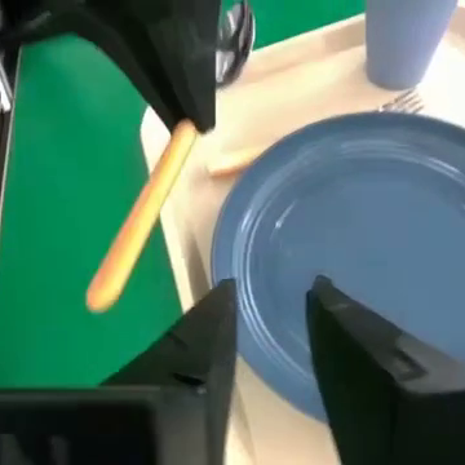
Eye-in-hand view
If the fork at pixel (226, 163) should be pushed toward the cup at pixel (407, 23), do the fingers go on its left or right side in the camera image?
left
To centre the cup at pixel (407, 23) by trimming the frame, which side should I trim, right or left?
left
